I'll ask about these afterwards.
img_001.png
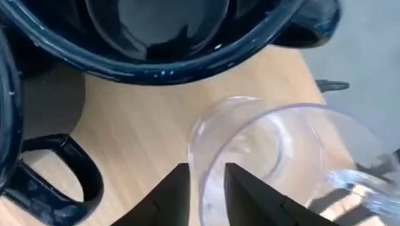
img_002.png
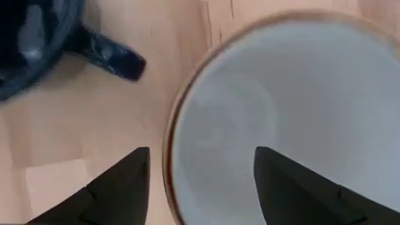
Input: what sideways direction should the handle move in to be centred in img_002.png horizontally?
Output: right
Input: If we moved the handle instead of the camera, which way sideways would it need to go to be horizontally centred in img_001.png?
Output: left
